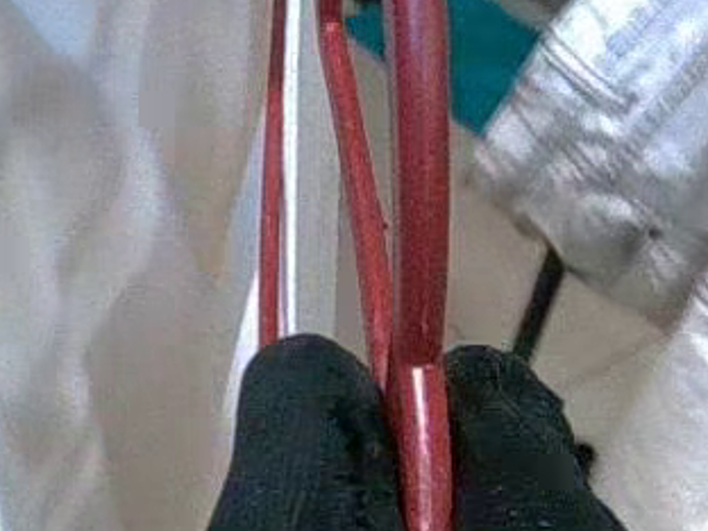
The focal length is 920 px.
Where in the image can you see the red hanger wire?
[409,175]

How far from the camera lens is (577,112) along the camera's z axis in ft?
1.591

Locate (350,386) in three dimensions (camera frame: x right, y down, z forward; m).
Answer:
(-0.001, 0.010, 0.078)

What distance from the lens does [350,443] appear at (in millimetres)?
71

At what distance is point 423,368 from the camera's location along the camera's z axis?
0.073 meters

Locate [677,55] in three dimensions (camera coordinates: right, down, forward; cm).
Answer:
(15.1, -9.8, 44.2)

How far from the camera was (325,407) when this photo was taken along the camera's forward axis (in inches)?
2.93

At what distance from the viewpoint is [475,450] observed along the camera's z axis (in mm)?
73

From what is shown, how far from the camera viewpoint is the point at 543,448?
0.239 feet

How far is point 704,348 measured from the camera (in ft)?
1.438

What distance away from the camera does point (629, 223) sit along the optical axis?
49.6 cm
